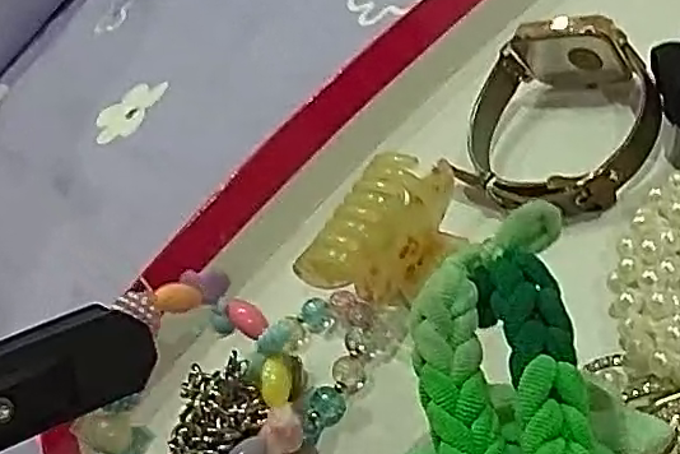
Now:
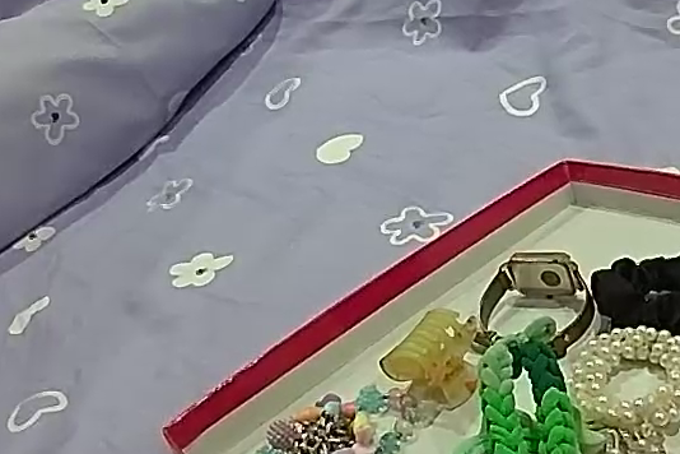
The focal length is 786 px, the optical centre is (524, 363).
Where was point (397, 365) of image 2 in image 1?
[324, 268]
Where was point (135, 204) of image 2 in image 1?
[83, 33]
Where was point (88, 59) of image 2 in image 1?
out of view
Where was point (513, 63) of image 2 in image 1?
out of view
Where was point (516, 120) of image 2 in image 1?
out of view
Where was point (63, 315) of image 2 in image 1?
out of view
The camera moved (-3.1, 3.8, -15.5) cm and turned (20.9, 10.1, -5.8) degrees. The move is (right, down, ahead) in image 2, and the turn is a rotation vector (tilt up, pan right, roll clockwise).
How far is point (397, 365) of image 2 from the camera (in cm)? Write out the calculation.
Match in image 1: (324, 268)
Lens distortion: small
Corrected for the turn = (324, 268) rotated by (-20.9, -10.1, 5.8) degrees = (158, 533)
Parallax in x = 158 - 397 = -239 px
Pixels from centre = 158 - 524 = -366 px
Depth = (focal length · move right - pixels from centre · move ahead) / parallax = (786 · (-3.1) - (-366) · (-15.5)) / (-239) = (-2436.6 - 5673) / (-239) = -8109.6 / (-239) = 33.9 cm
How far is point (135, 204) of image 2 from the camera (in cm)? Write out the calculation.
Match in image 1: (83, 33)
Lens distortion: too large to triangulate
Depth by eye ≈ 57.6 cm
